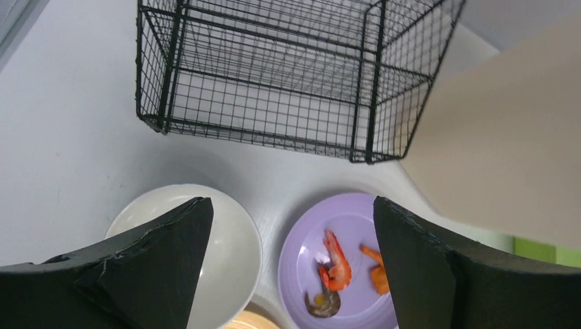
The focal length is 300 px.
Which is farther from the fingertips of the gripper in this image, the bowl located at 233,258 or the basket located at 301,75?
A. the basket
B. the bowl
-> A
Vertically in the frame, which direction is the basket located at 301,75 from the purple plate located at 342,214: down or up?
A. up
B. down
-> A
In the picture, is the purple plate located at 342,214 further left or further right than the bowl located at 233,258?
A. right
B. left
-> A
